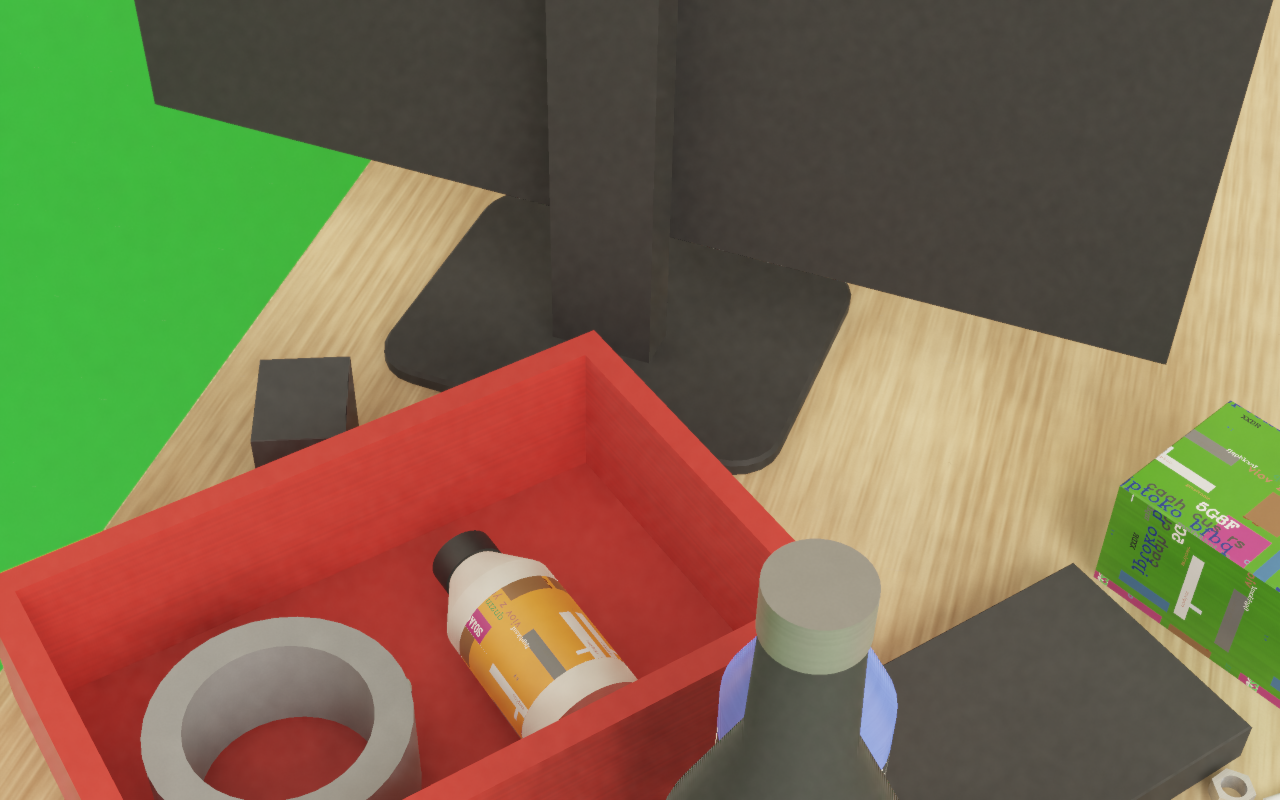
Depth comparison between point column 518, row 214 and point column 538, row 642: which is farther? point column 518, row 214
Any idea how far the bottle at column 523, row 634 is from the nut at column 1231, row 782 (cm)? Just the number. 30.6
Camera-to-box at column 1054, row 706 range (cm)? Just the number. 76.1
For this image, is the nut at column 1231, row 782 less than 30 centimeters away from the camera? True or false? false
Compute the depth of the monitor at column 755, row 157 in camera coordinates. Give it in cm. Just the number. 85.6
